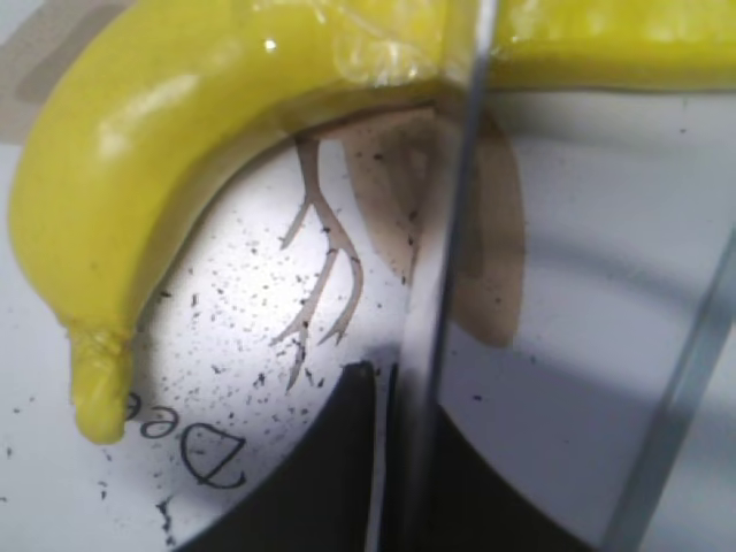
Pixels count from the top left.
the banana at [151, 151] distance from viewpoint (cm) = 10.3
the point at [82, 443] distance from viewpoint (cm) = 13.6
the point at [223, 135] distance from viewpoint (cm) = 10.5
